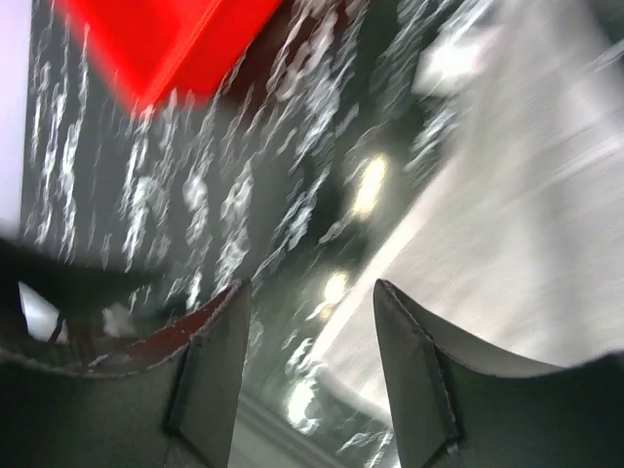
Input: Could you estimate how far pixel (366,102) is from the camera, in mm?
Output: About 305 millimeters.
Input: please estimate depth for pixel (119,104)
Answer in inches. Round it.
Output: Somewhere near 17 inches.
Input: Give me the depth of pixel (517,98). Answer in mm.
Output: Close to 258 millimeters.
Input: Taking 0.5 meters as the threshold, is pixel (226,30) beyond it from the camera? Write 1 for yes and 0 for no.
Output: 0
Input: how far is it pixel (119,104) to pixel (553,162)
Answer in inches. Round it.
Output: It's about 17 inches.
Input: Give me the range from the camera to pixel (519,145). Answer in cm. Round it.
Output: Its depth is about 26 centimeters.
